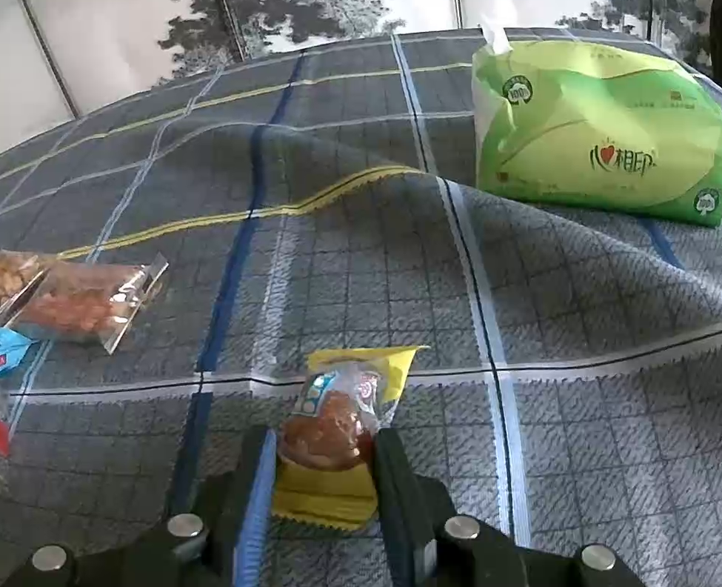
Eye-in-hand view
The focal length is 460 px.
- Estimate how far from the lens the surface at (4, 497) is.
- Roughly 130 mm.
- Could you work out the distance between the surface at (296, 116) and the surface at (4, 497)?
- Roughly 310 mm.
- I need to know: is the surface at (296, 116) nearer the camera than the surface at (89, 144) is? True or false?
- True.
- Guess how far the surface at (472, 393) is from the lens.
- Roughly 142 mm.
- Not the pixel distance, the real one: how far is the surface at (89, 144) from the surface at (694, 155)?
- Roughly 510 mm.
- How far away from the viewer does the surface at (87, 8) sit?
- Roughly 757 mm.
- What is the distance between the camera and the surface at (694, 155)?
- Roughly 160 mm.
